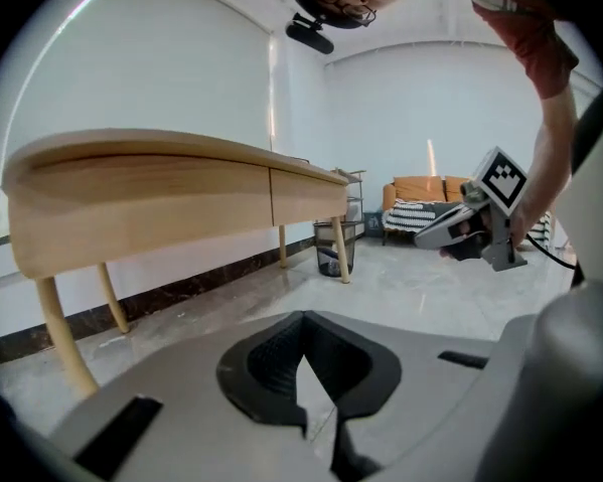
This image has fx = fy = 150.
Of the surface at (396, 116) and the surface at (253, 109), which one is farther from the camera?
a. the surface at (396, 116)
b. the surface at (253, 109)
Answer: a
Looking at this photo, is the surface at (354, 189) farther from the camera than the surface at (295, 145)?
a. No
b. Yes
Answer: b
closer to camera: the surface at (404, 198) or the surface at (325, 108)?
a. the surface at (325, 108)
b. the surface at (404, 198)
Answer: b
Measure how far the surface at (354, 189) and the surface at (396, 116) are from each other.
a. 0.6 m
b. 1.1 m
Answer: b
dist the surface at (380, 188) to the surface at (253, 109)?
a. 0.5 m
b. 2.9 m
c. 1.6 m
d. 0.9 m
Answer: c
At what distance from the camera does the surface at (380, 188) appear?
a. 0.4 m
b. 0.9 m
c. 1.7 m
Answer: c
